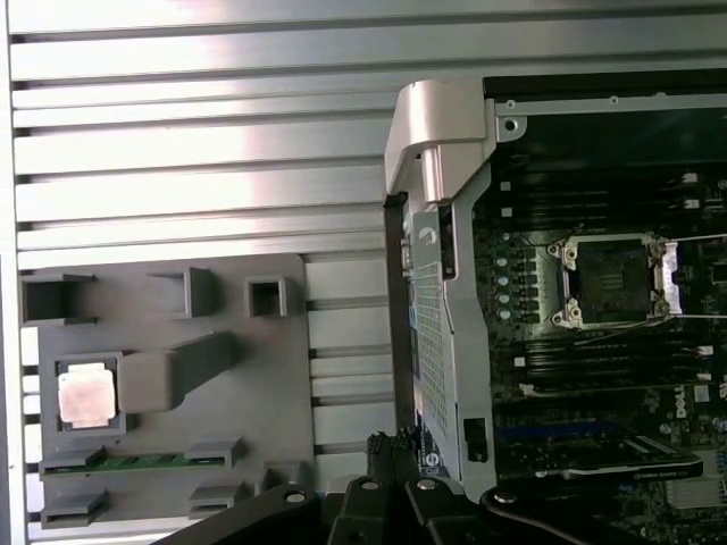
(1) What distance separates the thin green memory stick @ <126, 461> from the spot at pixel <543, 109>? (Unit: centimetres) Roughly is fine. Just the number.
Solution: 38
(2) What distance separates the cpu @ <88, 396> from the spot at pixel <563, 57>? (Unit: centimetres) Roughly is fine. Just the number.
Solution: 48
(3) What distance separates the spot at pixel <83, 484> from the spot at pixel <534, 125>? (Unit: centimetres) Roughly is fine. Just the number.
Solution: 42
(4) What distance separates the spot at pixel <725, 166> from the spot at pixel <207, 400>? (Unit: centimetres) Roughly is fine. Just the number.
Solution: 46
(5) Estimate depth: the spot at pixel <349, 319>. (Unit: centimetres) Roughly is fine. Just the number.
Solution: 37
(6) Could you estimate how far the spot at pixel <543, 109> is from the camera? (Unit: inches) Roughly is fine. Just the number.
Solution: 8
